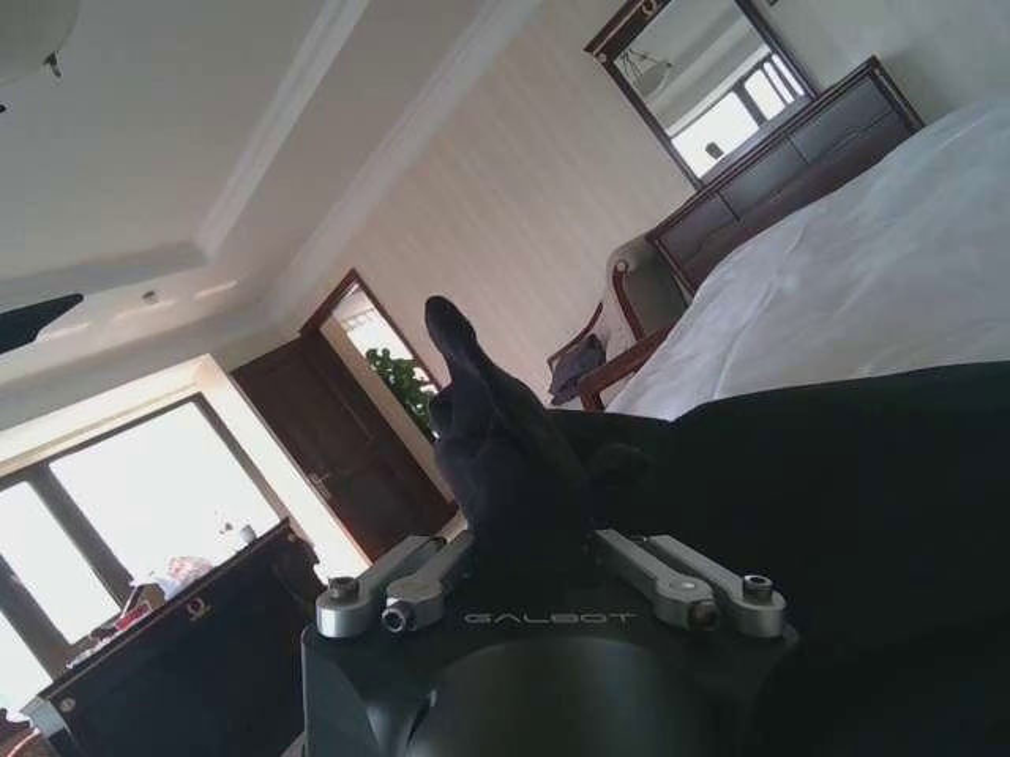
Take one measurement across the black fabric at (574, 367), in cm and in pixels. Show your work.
Actual span ~ 40.8 cm
Opposite edges: (552, 394), (598, 340)
Apparent span = sqrt((598 - 552)**2 + (394 - 340)**2) = 71 px
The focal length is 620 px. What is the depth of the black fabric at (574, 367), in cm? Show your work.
Distance from the camera = focal length * actual span / apparent span = 620 * 40.8 / 71 = 356.3 cm
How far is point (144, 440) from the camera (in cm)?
472.9
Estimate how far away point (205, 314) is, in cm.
460.1
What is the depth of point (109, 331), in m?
3.83
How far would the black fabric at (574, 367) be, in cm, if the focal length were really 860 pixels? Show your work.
Distance from the camera = focal length * actual span / apparent span = 860 * 40.8 / 71 = 494.2 cm
